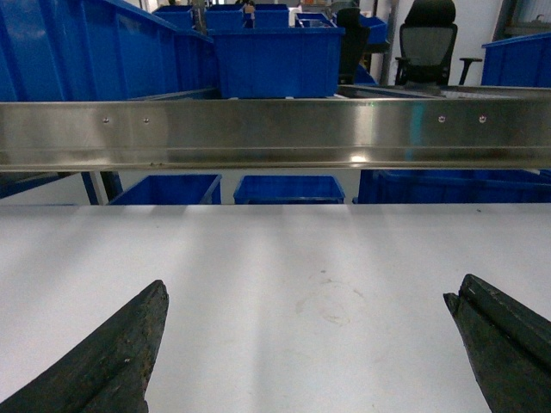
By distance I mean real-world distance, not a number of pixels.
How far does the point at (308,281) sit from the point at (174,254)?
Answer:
186 millimeters
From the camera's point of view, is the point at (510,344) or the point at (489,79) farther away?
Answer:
the point at (489,79)
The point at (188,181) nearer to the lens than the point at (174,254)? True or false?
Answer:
false
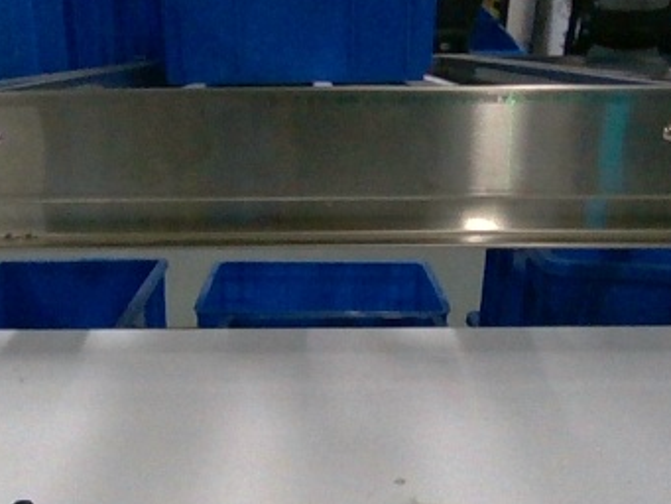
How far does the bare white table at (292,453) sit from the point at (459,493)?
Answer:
97 millimeters
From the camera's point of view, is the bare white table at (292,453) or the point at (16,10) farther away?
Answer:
the point at (16,10)
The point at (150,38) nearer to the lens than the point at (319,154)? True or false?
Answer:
false
